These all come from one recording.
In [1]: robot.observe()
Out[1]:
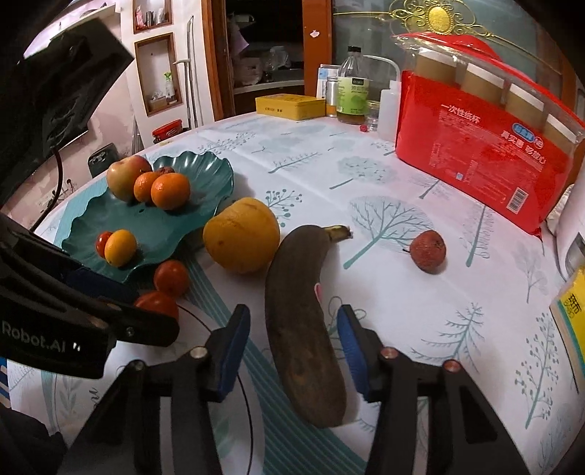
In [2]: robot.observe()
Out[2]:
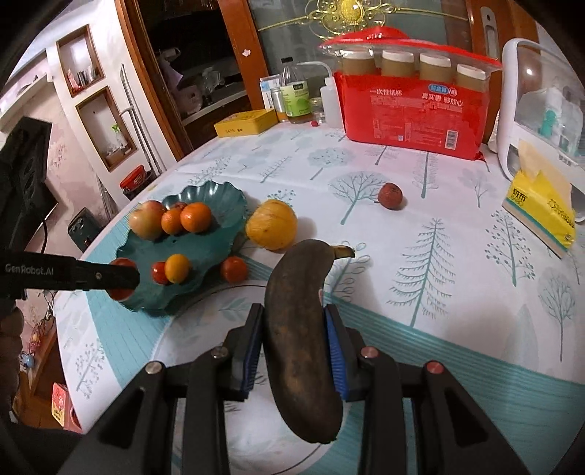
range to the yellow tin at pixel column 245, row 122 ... 53 centimeters.
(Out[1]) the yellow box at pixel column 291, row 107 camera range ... 45 centimeters.
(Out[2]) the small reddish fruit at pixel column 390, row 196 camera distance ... 24 centimeters.
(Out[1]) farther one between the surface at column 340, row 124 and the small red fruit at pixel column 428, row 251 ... The surface at column 340, row 124.
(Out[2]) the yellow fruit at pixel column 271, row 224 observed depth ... 22 centimeters.
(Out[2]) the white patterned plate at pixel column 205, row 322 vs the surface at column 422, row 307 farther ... The white patterned plate at pixel column 205, row 322.
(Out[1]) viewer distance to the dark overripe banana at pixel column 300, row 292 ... 12 centimeters.
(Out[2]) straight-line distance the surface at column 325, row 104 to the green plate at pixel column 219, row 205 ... 36 centimeters.
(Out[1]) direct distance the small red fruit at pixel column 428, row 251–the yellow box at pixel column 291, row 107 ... 47 centimeters.
